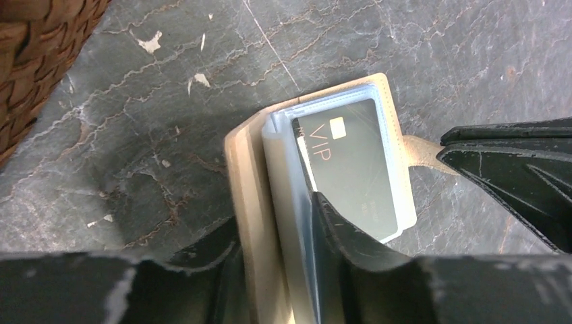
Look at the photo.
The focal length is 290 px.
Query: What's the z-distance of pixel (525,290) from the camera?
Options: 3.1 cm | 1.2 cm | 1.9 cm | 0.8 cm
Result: 3.1 cm
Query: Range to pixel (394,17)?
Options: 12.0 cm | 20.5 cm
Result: 20.5 cm
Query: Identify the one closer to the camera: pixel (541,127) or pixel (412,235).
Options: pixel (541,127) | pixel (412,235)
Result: pixel (541,127)
